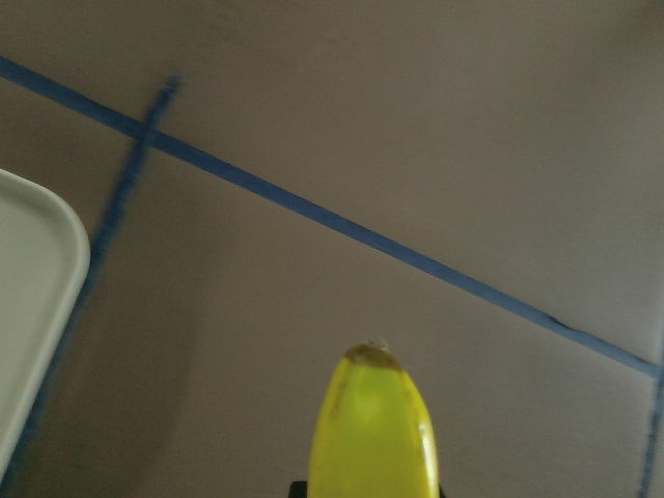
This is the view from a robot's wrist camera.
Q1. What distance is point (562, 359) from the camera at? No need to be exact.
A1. ~35 centimeters.

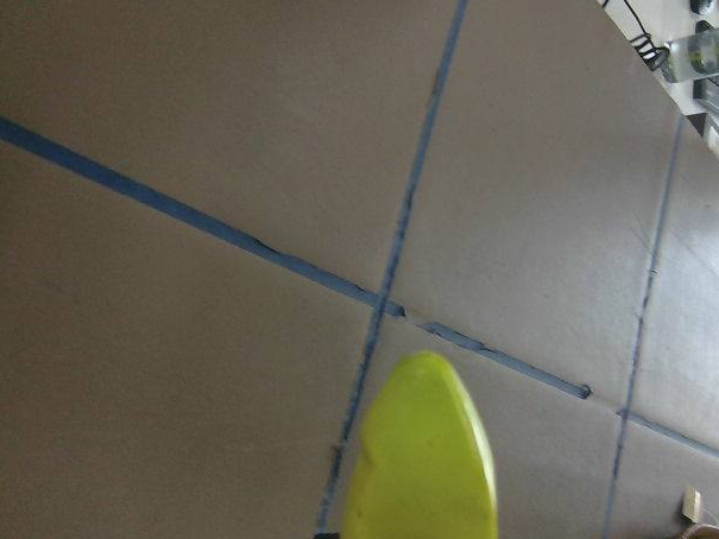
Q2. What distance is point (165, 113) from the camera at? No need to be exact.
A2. ~32 centimeters.

